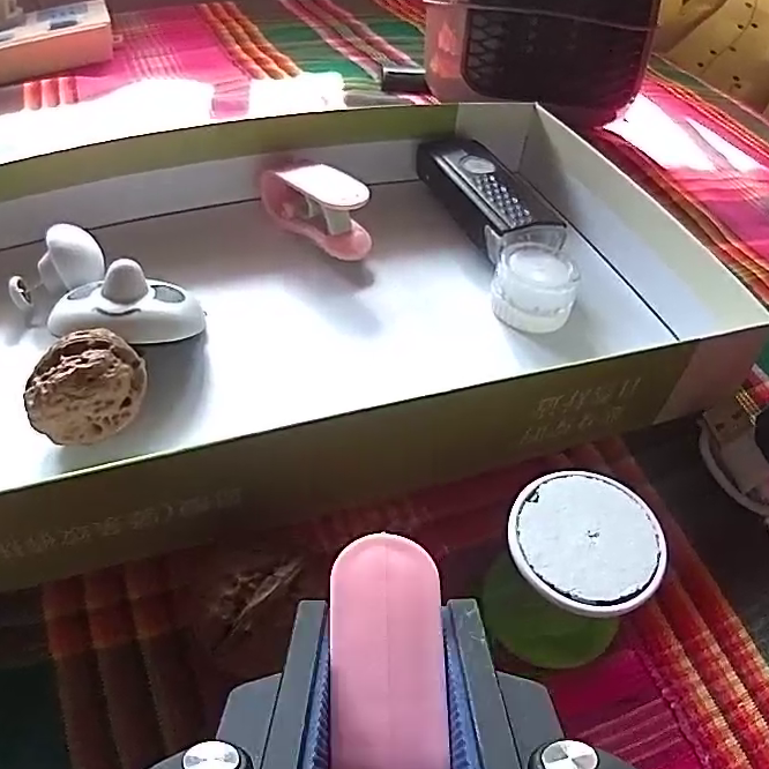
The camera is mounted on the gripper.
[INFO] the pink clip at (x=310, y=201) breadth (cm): 2.6
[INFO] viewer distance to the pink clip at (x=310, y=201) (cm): 23.6
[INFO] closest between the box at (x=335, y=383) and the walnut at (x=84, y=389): walnut
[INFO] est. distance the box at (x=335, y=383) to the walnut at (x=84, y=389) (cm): 7.2
